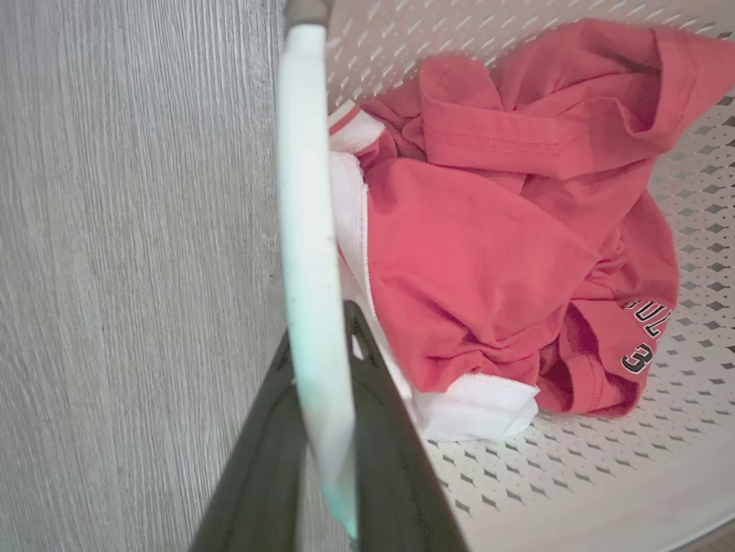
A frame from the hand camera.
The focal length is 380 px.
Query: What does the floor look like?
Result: The floor is grey with a streaky, wood-like grain.
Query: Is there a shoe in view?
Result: No, there's no shoe.
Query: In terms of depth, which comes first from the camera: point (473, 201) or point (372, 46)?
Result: point (372, 46)
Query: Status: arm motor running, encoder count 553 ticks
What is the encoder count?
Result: The encoder count is 553 ticks.
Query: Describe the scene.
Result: A pale, perforated basket holding red and white clothing sits on a grey wood-look floor. The basket's rim crosses the view, and dark gripper fingers reach in from the bottom. Some dark lettering with white outlines shows on the red fabric.
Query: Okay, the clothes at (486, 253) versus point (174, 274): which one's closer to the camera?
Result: the clothes at (486, 253)
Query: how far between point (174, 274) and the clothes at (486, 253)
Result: 214 millimetres
